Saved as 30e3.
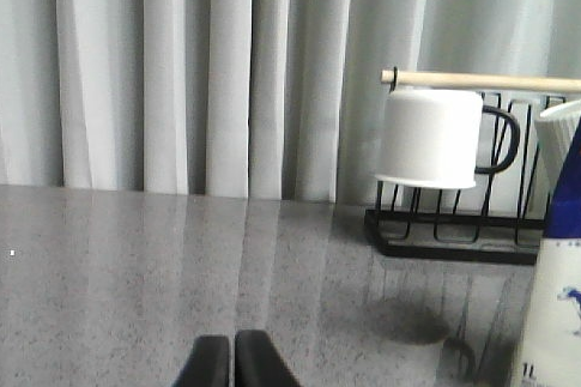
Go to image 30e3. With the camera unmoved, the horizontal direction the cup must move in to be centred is left.
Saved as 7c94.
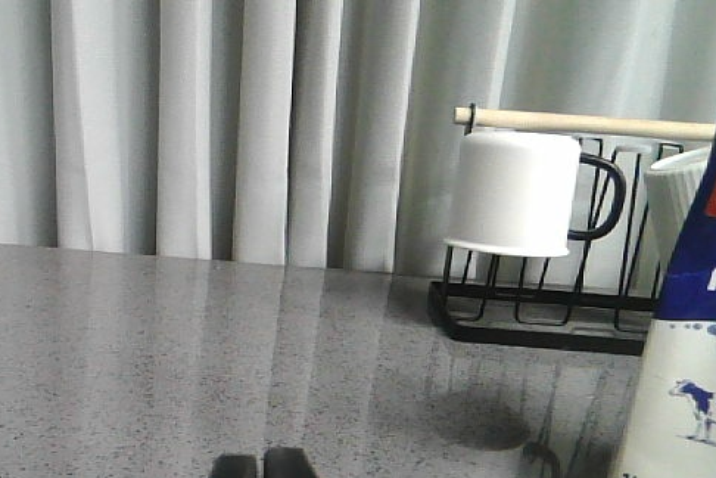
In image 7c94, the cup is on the right.
